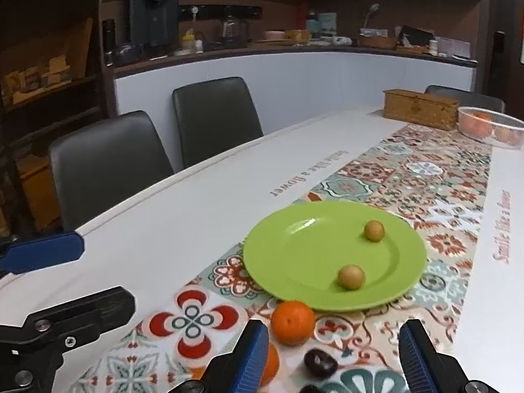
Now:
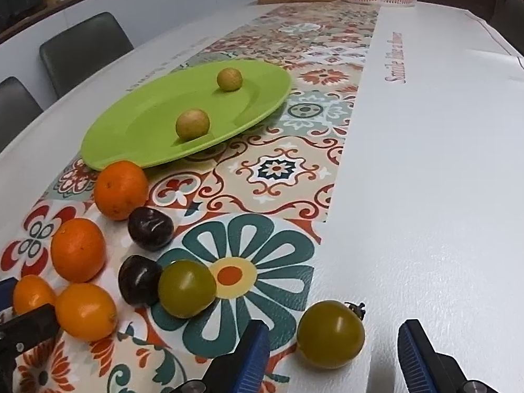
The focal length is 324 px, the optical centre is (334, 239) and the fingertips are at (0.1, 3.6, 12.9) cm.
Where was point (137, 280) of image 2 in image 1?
out of view
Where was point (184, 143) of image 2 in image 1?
[342, 293]
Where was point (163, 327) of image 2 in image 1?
out of view
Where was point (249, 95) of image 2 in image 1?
[390, 254]
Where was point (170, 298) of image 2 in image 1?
out of view
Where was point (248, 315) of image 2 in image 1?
out of view
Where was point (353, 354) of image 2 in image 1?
out of view
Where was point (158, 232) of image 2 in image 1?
[328, 370]
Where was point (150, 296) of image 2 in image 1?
out of view
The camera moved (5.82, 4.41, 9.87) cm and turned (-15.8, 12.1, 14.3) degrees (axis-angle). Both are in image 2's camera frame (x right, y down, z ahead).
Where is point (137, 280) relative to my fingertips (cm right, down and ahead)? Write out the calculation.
Same point in image 1: out of view, so can't triangulate
Estimated depth ≈ 13.6 cm
Right of the camera ≈ -9.6 cm
Down from the camera ≈ 2.0 cm
From the fingertips = (right, down, depth) - fingertips = (-9.6, 2.0, 13.6) - (0.1, 3.6, 12.9) = (-9.7, -1.6, 0.7) cm
Is that point where the fingertips would close? no
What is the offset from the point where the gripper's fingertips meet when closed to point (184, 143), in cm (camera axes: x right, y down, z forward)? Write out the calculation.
Same point in image 1: (342, 293)
Lens distortion: too large to triangulate
Estimated depth ≈ 23.4 cm
Right of the camera ≈ -12.1 cm
Down from the camera ≈ -7.8 cm
From the fingertips = (right, down, depth) - fingertips = (-12.1, -7.8, 23.4) - (0.1, 3.6, 12.9) = (-12.2, -11.4, 10.5) cm
Is that point where the fingertips would close? no
